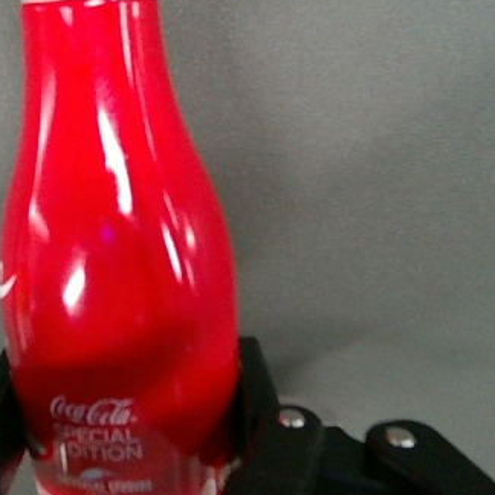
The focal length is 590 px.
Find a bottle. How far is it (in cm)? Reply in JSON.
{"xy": [115, 262], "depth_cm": 10.5}
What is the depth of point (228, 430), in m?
0.124
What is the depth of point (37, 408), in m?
0.115
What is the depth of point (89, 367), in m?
0.108
